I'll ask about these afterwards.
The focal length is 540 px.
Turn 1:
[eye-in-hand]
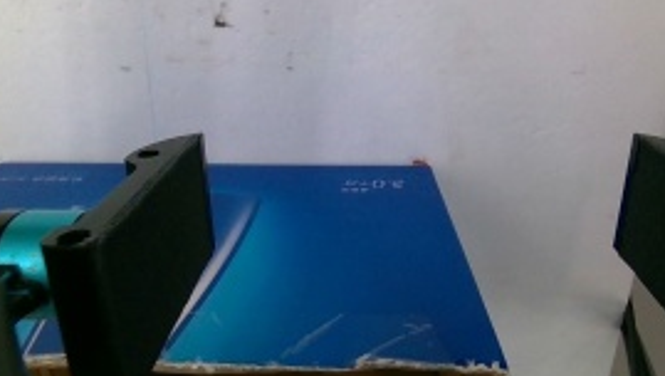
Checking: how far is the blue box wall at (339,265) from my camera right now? Its depth is about 8.4 inches.
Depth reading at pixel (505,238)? It's about 13.2 inches away.
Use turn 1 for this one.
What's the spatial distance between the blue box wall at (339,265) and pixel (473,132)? That's roughly 5.4 inches.
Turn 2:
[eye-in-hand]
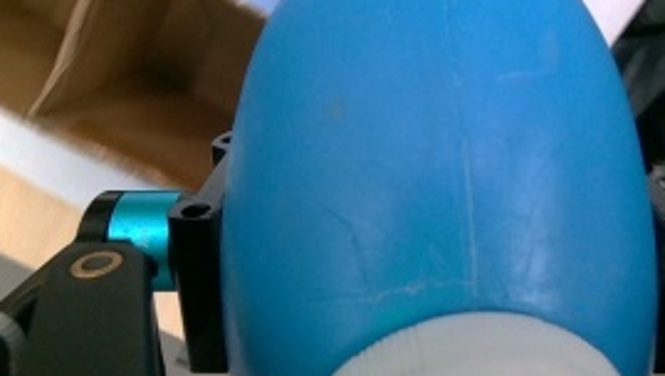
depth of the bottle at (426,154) 2.7 inches, roughly.
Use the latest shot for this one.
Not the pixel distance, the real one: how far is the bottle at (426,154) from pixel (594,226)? They're about 0.9 inches apart.
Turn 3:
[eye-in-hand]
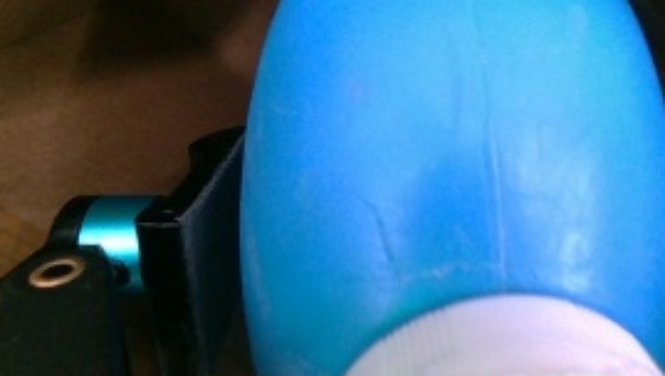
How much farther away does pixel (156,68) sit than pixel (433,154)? Estimated 4.1 inches.
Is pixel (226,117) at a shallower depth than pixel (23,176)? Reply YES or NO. NO
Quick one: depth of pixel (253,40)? Pixel (253,40) sits about 8.1 inches away.
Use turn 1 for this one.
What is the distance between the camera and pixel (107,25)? Somewhere near 11.2 inches.
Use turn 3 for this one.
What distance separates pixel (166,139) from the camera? The depth is 5.3 inches.
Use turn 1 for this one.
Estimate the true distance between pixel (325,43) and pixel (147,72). I get 3.8 inches.
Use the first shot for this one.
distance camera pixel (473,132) It's roughly 12.0 inches from the lens.
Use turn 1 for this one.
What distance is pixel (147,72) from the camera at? Somewhere near 11.6 inches.
